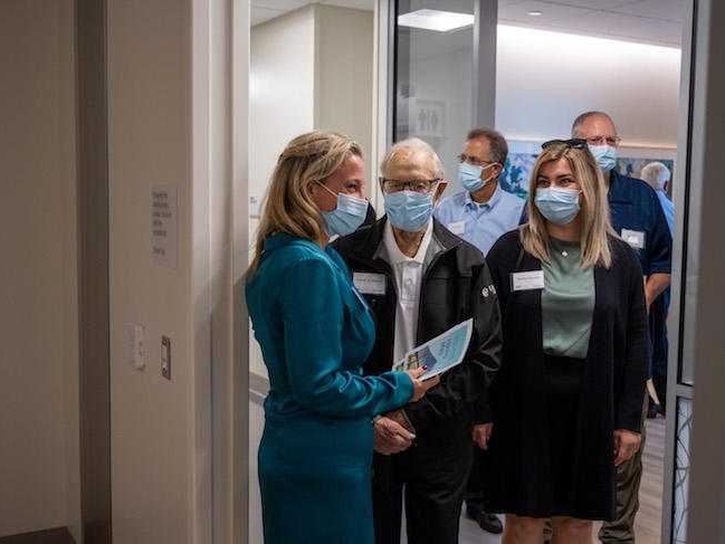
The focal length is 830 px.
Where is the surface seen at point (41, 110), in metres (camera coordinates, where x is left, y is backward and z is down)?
(1.35, -3.49, -0.68)

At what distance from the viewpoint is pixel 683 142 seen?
10.6 feet

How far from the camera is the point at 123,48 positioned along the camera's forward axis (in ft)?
8.27

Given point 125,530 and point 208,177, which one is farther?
point 125,530

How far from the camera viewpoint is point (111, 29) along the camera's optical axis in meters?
2.65

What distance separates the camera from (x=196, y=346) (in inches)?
81.0

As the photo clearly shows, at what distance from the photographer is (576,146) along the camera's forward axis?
2.64 meters

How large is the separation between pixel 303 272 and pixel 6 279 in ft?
6.98

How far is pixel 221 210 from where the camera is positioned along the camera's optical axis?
208cm

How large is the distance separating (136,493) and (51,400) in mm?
1200

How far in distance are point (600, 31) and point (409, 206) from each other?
5.44 m

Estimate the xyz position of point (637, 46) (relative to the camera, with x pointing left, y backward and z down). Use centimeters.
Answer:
(-275, -826, -226)

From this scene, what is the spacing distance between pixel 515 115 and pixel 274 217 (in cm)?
599

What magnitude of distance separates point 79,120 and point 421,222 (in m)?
1.48

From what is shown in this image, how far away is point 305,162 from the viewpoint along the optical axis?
202 centimetres

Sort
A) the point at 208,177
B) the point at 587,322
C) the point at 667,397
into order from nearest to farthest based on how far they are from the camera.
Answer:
the point at 208,177 → the point at 587,322 → the point at 667,397

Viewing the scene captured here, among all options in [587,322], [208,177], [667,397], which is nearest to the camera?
[208,177]

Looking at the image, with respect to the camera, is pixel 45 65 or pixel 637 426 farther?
pixel 45 65

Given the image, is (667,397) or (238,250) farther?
(667,397)

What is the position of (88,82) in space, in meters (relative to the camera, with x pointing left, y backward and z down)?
(0.99, -2.99, -0.68)

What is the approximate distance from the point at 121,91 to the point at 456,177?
7.91 ft

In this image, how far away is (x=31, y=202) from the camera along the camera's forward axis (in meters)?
3.51

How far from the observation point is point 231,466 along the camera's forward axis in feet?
6.99
